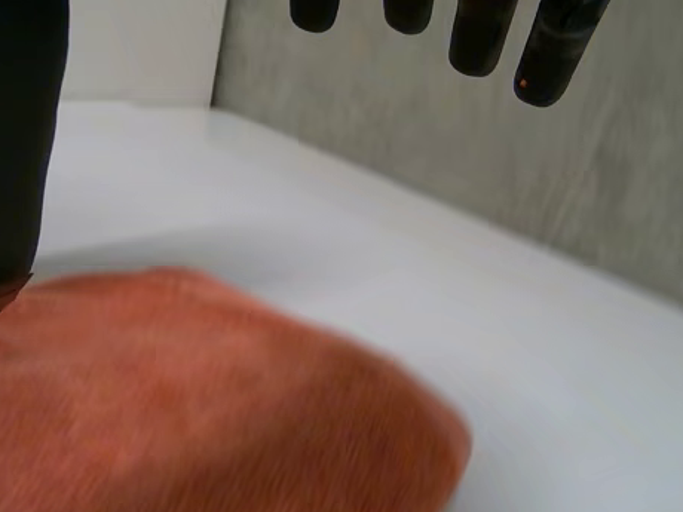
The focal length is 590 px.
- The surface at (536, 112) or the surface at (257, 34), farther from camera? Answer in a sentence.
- The surface at (257, 34) is the farther one.
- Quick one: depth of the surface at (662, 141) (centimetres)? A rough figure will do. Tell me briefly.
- Roughly 58 centimetres.
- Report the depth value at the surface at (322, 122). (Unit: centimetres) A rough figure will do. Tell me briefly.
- About 82 centimetres from the camera.
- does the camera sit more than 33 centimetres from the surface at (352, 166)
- yep
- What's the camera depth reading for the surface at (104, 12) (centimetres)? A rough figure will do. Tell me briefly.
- 73 centimetres or so.
